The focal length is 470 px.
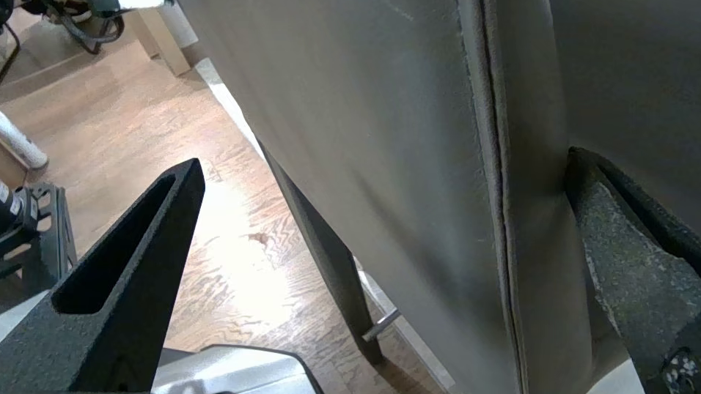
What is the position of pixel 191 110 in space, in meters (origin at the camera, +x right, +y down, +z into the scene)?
(-0.538, -0.291, 1.576)

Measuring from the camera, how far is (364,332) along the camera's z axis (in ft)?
2.641

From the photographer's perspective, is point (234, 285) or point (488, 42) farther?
point (234, 285)

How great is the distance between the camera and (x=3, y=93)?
224.9cm

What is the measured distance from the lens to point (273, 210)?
1127 mm

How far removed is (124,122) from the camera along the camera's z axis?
1667mm

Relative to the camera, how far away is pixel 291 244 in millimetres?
1042

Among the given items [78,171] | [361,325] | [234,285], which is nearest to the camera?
[361,325]

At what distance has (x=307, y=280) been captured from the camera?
96.2 cm

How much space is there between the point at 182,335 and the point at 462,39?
3.237 feet

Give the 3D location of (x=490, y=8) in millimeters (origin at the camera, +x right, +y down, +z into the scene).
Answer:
(28, -38, 94)

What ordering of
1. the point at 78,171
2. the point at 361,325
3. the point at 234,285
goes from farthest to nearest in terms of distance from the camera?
the point at 78,171 → the point at 234,285 → the point at 361,325

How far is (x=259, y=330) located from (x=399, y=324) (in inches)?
10.72

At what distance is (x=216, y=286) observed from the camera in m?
1.016

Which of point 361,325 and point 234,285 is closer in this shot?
point 361,325

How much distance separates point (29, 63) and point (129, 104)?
1167mm

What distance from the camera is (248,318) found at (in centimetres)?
93.9

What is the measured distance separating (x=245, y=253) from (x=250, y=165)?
0.306m

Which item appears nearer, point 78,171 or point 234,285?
point 234,285

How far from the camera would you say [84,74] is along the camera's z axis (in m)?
2.106

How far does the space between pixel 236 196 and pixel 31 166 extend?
936mm

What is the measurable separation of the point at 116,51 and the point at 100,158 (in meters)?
0.892

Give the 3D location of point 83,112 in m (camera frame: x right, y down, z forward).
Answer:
(-1.054, -0.335, 1.827)
